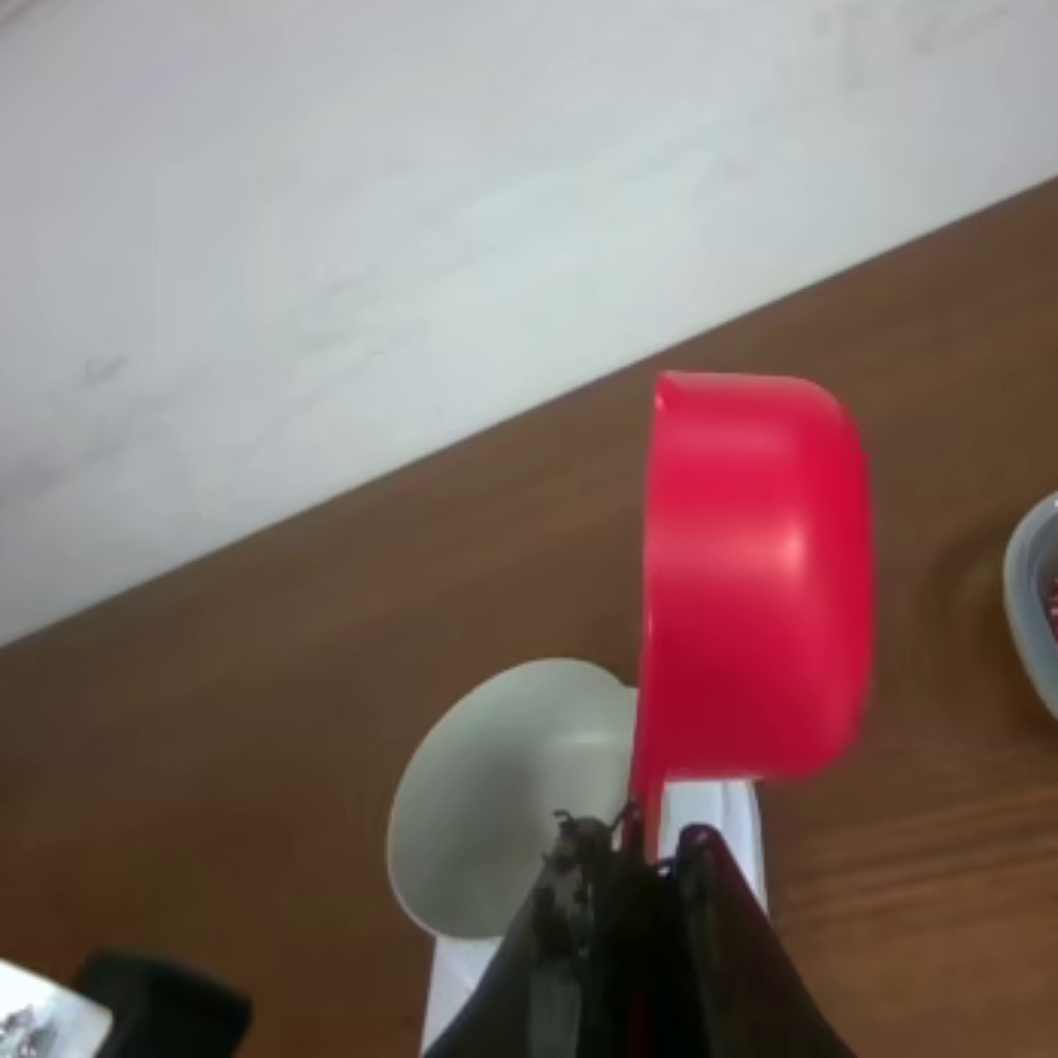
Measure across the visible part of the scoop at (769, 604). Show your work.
True size: about 2.3 cm
Opposite edges: (643, 598), (870, 609)
Size in pixels = sqrt((870 - 643)^2 + (609 - 598)^2) = 227 px
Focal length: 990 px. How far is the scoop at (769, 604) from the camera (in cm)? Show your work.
Distance from the camera = focal length * true size / size in pixels = 990 * 2.3 / 227 = 10.0 cm
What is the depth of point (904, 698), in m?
0.436
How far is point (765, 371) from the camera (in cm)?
63.3
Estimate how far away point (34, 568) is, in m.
0.821
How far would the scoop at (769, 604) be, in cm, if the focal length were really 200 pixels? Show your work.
Distance from the camera = focal length * true size / size in pixels = 200 * 2.3 / 227 = 2.0 cm
